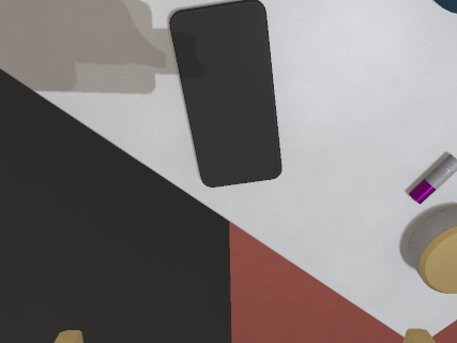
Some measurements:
The battery seen at (436,179) lies to the gripper's right.
For alignment with point (126,80), the direction of travel is left.
The separation between the fingertips and the phone seen at (228,90) measures 23.1 cm.
Projected onto the approach axis, the distance from the fingertips to the battery seen at (436,179) comes to 22.4 cm.
Depth-wise, along the approach, point (126,80) lies in front of the fingers by 24.0 cm.
In the gripper's forward direction, the gap from the tips to point (380,289) measures 23.8 cm.
To bring the jaws onto point (126,80) vertically in the wrist view, the gripper should travel 1.8 cm up.
